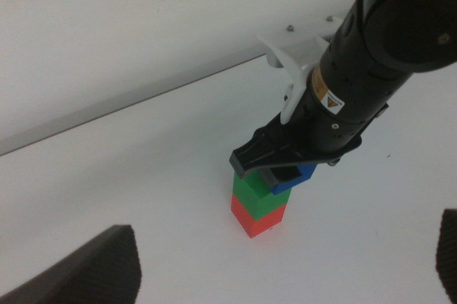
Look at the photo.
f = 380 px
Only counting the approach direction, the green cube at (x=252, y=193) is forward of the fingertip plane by 11 inches.
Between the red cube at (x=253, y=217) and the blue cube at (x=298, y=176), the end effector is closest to the blue cube.
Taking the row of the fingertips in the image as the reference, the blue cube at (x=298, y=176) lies above it.
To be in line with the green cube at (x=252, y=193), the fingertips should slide 1 inch left.
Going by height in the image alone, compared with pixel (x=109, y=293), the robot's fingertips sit higher.
